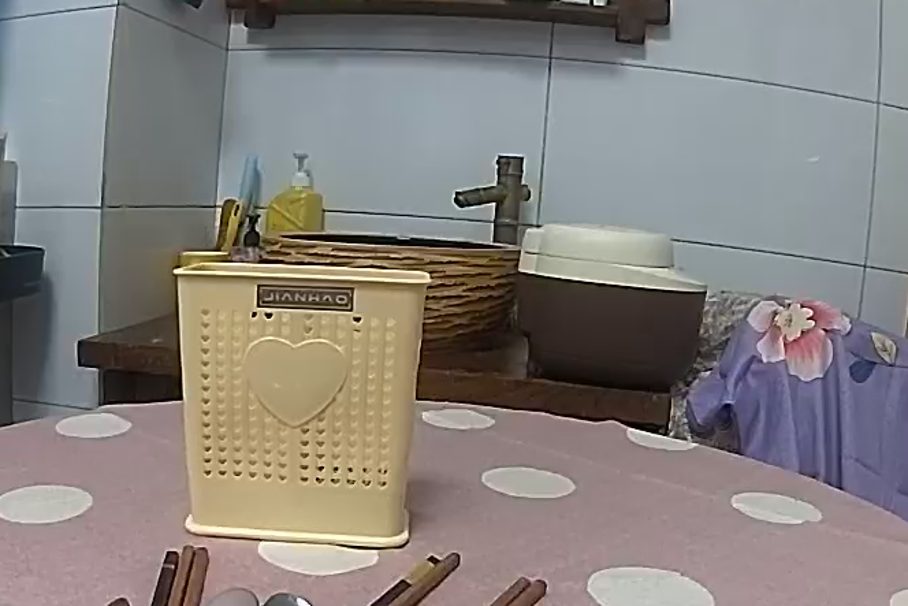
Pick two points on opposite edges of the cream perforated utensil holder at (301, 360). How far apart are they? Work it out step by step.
Actual span ≈ 13.0 cm
Edges: (183, 398), (414, 410)
Span in the image = sqrt((414 - 183)^2 + (410 - 398)^2) = 231 px
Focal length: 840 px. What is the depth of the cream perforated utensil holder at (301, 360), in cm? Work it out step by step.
Depth = focal length * actual span / span in the image = 840 * 13.0 / 231 = 47.3 cm
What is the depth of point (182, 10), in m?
1.213
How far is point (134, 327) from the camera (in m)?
1.181
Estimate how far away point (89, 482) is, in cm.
54.6
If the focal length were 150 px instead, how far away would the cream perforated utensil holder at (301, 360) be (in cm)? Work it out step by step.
Depth = focal length * actual span / span in the image = 150 * 13.0 / 231 = 8.4 cm
